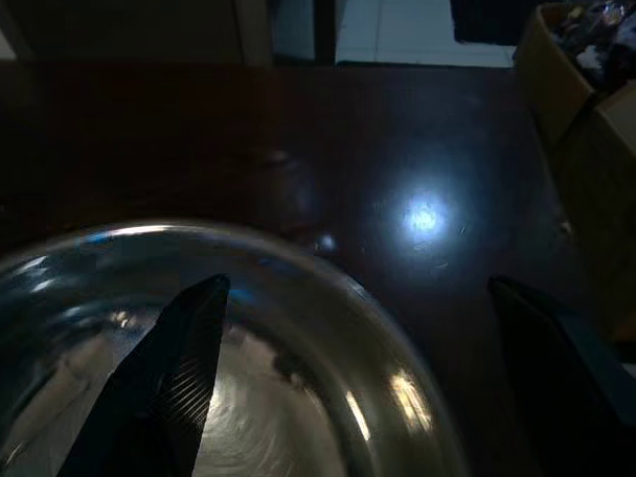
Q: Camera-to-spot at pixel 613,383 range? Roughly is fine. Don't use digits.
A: Seven centimetres.
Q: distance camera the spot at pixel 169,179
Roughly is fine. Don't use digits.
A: Twenty-five centimetres.
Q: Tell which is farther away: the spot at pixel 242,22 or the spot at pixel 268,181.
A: The spot at pixel 242,22.
